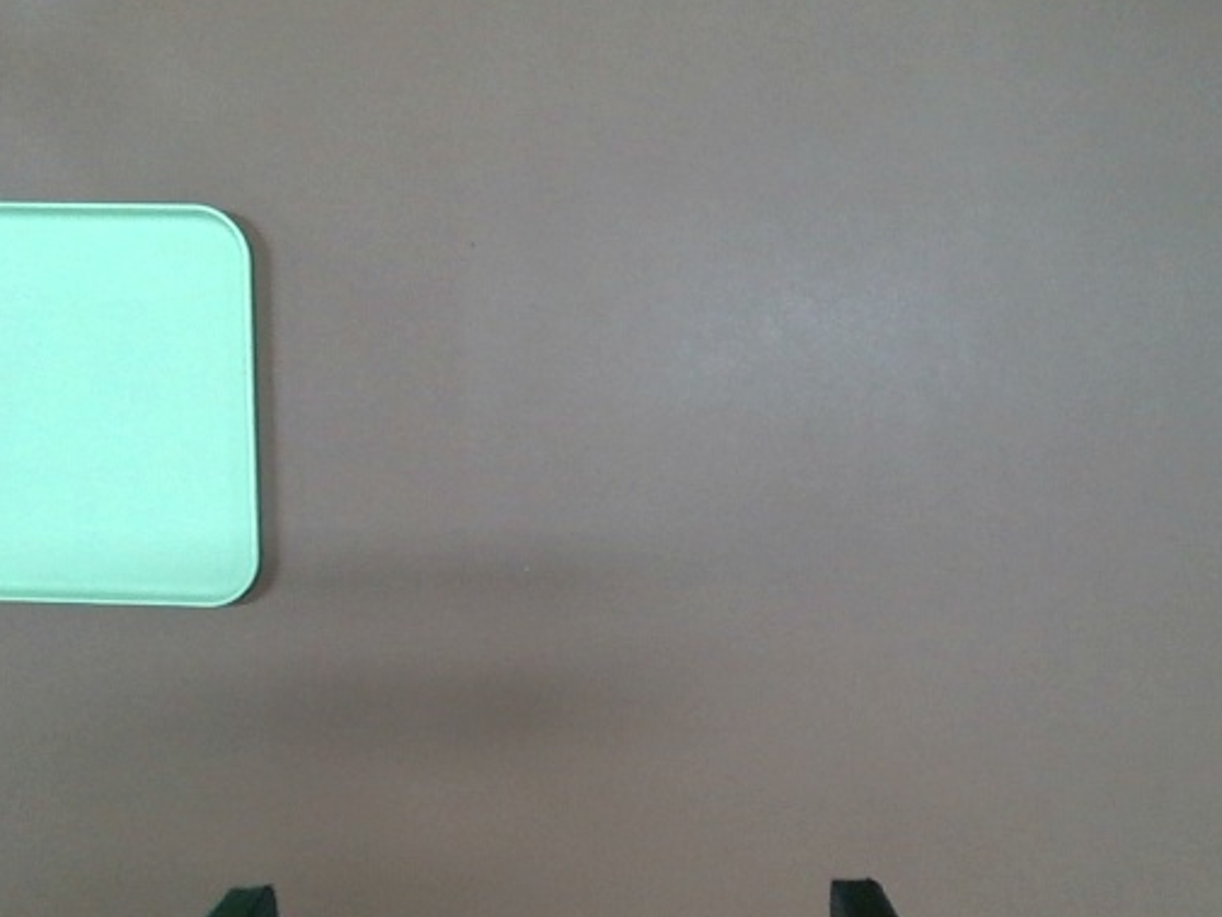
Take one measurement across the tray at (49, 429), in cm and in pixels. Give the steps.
True span ≈ 26.6 cm
Edge pixels: (48, 204), (48, 598)
Span in the image = 598 − 204 = 394 px
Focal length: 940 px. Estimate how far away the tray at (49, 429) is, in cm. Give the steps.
Depth = focal length × true span / span in the image = 940 × 26.6 / 394 = 63.5 cm
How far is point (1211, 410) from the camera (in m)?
0.606
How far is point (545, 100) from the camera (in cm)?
59.4
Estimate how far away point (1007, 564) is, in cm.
62.6
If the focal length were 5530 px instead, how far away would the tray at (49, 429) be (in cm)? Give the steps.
Depth = focal length × true span / span in the image = 5530 × 26.6 / 394 = 373.3 cm
